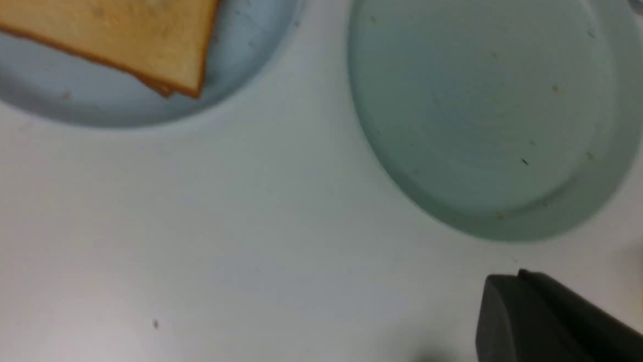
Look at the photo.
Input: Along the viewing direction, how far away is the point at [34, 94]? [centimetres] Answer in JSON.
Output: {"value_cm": 23.5}
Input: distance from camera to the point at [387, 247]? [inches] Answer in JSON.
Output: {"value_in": 10.7}
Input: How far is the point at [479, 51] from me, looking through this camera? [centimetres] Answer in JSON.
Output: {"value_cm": 28.9}
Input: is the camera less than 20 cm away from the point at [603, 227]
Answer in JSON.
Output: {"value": false}
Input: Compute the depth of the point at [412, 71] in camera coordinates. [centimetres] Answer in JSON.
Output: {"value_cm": 27.8}
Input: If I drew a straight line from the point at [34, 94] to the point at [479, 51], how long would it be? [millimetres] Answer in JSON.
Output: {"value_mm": 236}
